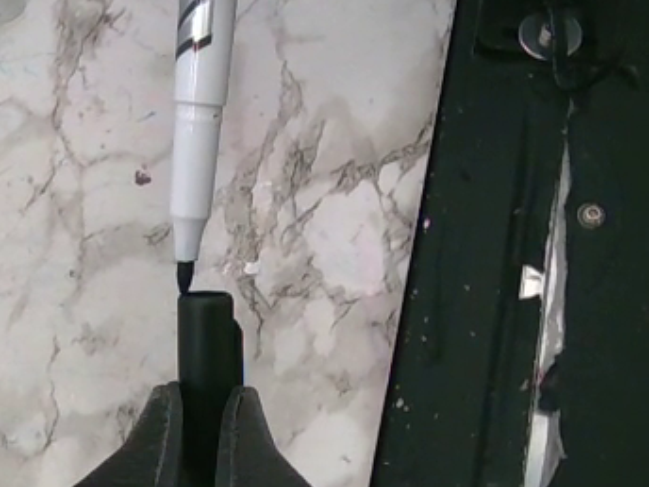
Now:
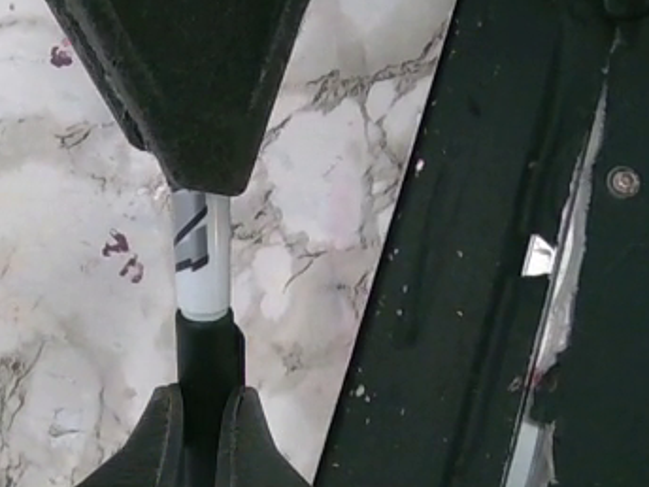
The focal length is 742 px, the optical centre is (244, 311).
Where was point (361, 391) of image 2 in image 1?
[400, 403]
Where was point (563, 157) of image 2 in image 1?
[540, 202]
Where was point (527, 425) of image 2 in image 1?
[538, 415]
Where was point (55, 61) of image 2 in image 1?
[138, 181]
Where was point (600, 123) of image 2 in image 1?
[567, 173]
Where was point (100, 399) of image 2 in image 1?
hidden
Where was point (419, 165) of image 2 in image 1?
[426, 223]
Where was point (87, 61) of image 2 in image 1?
moved
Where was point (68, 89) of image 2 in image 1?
[151, 200]
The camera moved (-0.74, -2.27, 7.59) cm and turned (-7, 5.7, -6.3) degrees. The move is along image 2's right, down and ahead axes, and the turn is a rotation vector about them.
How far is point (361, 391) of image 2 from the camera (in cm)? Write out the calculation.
Match in image 1: (400, 403)
Lens distortion: small
Without the rotation = (400, 403) rotated by (7, -5.7, 6.3) degrees = (318, 323)
Shift in y = 323 - 391 = -68 px
Pixels from centre = 323 - 311 = 12 px
Depth = (focal length * move down - pixels from centre * move ahead) / shift = (742 * (-2.27) - 12 * 7.59) / (-68) = (-1684.34 - 91.08) / (-68) = -1775.42 / (-68) = 26.1 cm
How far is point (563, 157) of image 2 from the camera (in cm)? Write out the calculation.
Match in image 1: (540, 202)
Lens distortion: small
Without the rotation = (540, 202) rotated by (7, -5.7, 6.3) degrees = (478, 142)
Shift in x = 478 - 563 = -85 px
Pixels from centre = 478 - 244 = 234 px
Depth = (focal length * move right - pixels from centre * move ahead) / shift = (742 * (-0.74) - 234 * 7.59) / (-85) = (-549.08 - 1776.06) / (-85) = -2325.14 / (-85) = 27.4 cm
